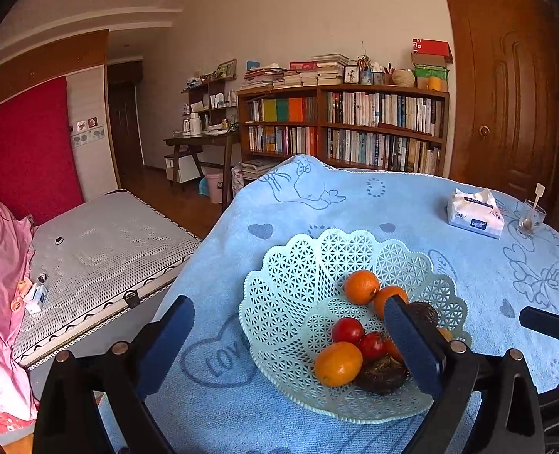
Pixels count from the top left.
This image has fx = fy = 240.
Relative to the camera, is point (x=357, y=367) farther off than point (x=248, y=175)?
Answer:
no
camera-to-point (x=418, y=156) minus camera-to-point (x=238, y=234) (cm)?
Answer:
approximately 88.2 cm
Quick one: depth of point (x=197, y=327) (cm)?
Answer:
approximately 18.7 cm
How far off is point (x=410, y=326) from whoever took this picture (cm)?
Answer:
approximately 8.0 cm
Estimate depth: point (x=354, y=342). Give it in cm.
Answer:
approximately 18.6 cm
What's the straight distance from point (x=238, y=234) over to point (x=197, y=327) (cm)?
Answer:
approximately 13.7 cm
